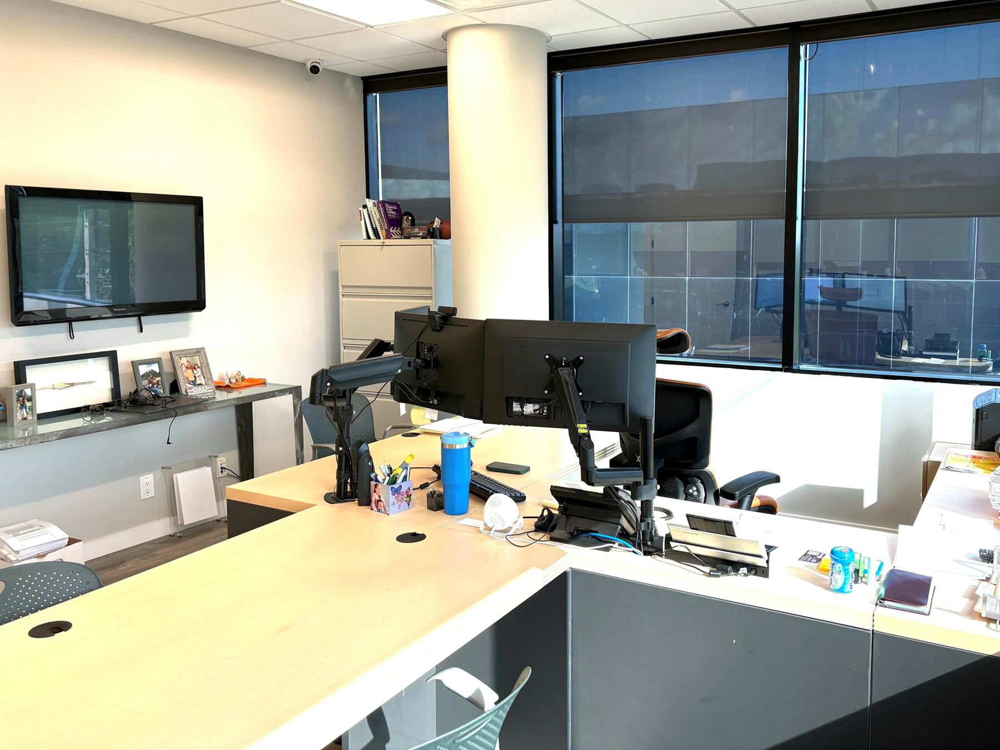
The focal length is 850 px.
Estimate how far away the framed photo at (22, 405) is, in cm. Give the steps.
Opposite edges: (19, 384), (19, 426)
True span ≈ 19.1 cm
Span in the image = 426 - 384 = 42 px
Distance = focal length * true span / span in the image = 850 * 19.1 / 42 = 386.5 cm
